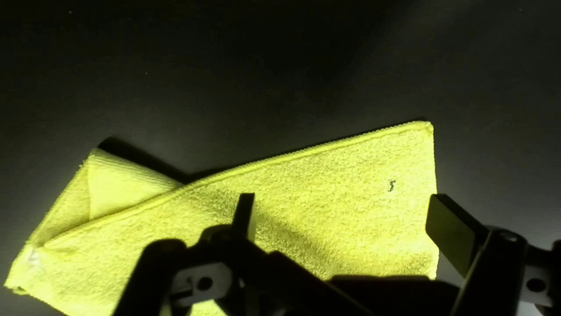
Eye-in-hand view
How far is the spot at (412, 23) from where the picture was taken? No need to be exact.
0.22m

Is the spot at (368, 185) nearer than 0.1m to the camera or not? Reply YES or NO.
NO

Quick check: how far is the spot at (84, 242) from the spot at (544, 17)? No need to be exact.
0.37m

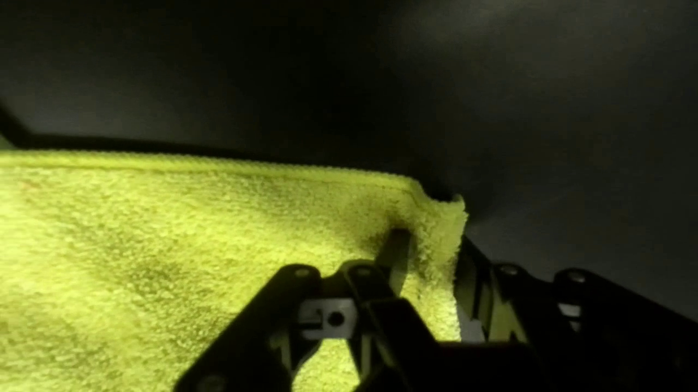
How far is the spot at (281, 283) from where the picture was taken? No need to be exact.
0.12m

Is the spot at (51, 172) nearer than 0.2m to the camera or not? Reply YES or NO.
YES

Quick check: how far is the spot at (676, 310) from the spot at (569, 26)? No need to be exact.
0.15m

